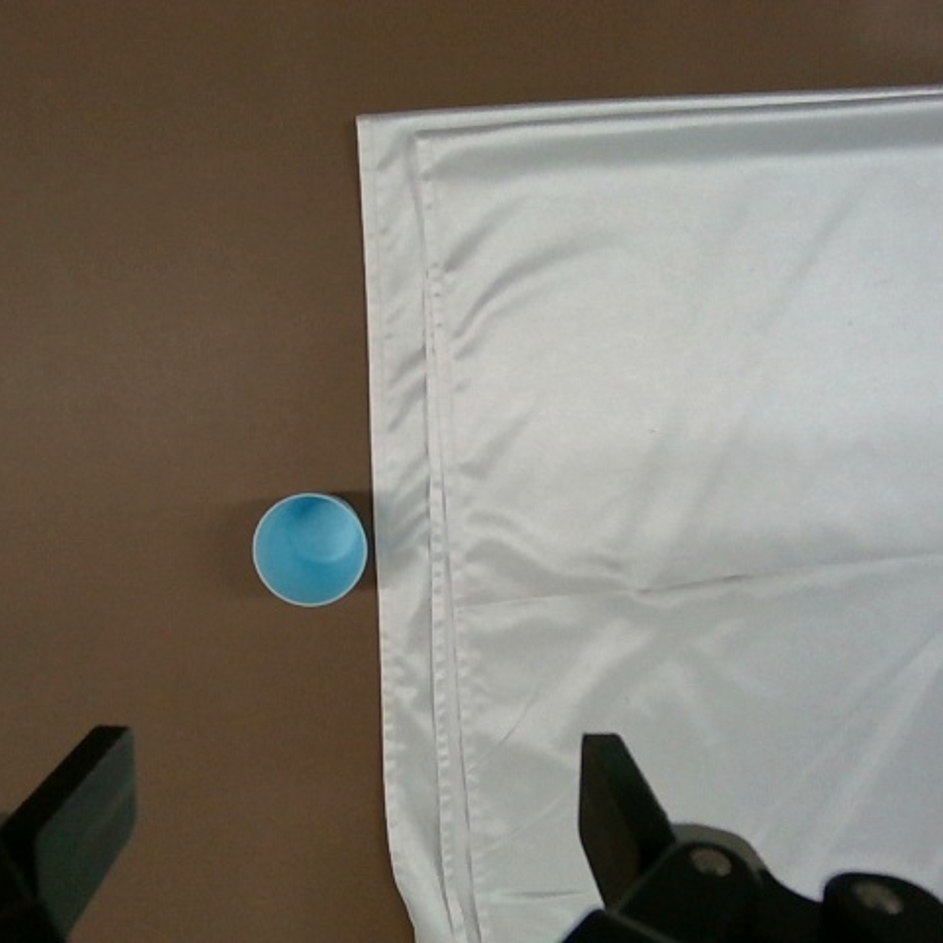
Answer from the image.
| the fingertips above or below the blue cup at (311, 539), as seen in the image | below |
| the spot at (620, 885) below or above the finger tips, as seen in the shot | below |
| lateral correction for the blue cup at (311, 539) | left |
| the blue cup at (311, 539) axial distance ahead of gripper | 16.8 in |
